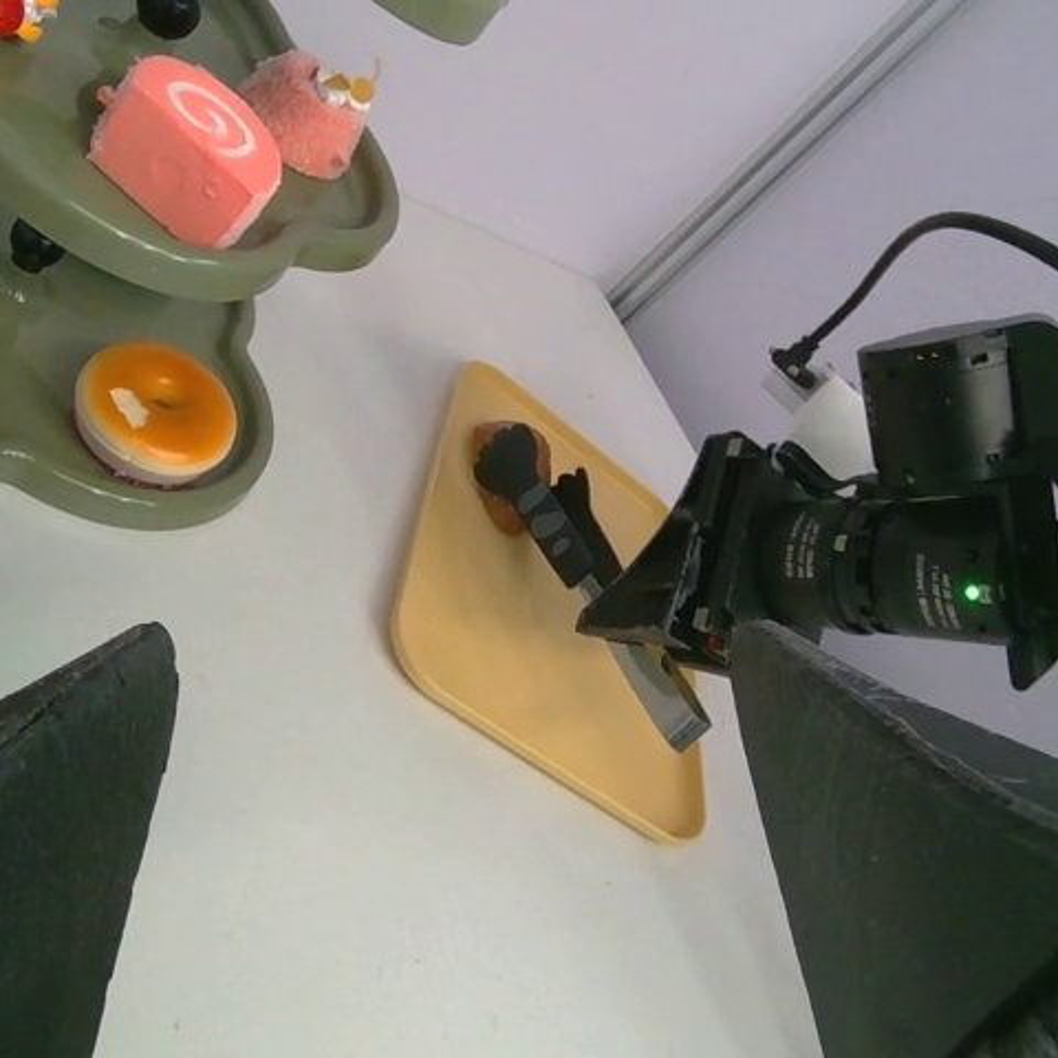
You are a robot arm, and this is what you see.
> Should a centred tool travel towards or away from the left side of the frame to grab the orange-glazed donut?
towards
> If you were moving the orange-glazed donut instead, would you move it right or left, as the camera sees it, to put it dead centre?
right
